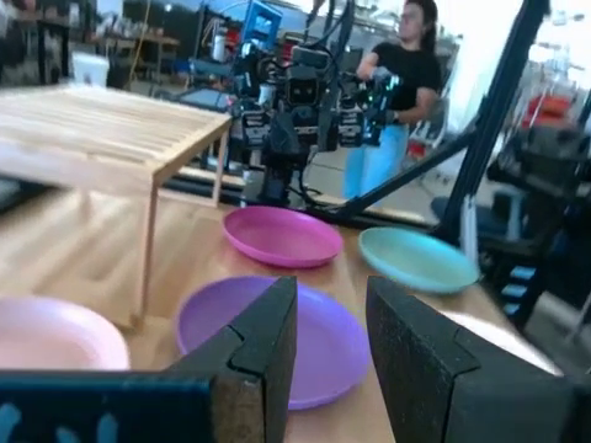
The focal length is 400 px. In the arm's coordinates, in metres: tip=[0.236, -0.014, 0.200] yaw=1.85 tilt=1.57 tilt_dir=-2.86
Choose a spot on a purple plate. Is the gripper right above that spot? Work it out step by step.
Purple plate: pixel (326, 342)
Spot straight below the gripper: below the picture
Gap right in the picture ≈ 0.065 m
Gap up in the picture ≈ 0.276 m
Picture right, in the arm's axes = (cos(yaw), sin(yaw)) = (cos(1.85), sin(1.85)) = (-0.276, 0.961)
Picture up, in the arm's axes = (-sin(yaw), cos(yaw)) = (-0.961, -0.276)
Move = gap right * picture right + gap up * picture up = 0.065 * (-0.276, 0.961) + 0.276 * (-0.961, -0.276) = (-0.283, -0.014) m
Target = tip + move = (0.236, -0.014) + (-0.283, -0.014) = (-0.047, -0.028) m
Distance to move = sqrt((-0.283)^2 + (-0.014)^2) = 0.283 m
Lined up (within 0.02 m)? 0.283 >= 0.02, so no
